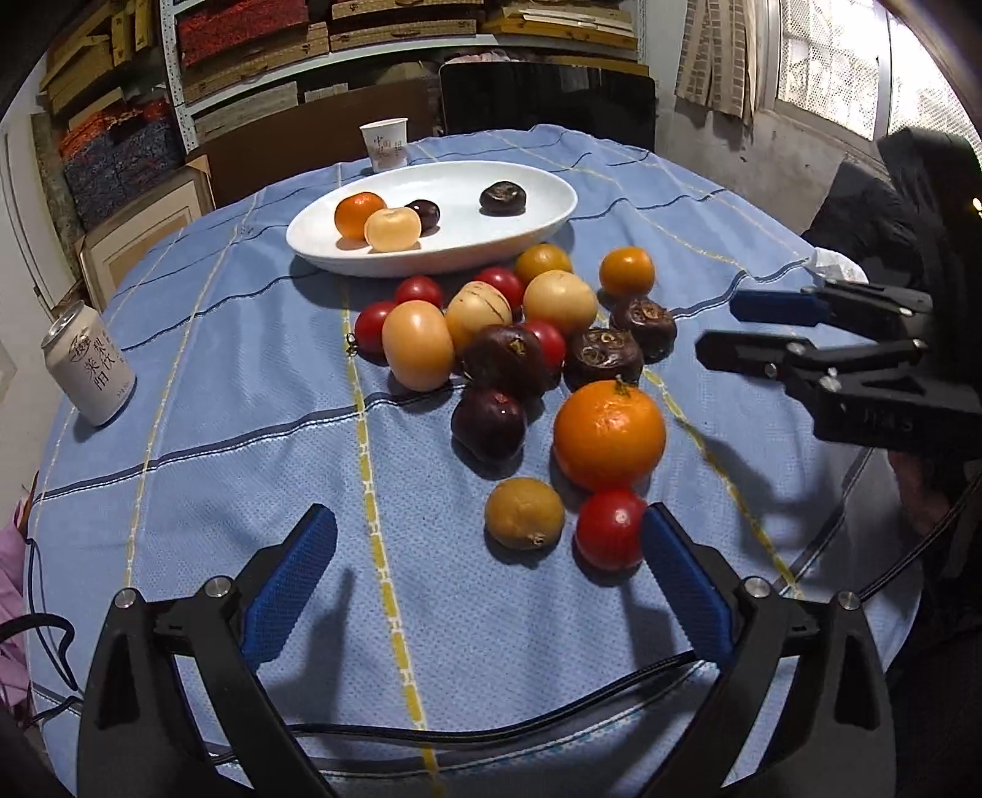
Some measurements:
the pale yellow round fruit at (557, 298) physical width: 0.040 meters
front-most of the paper cup, the small dark fruit at (502, 197): The small dark fruit
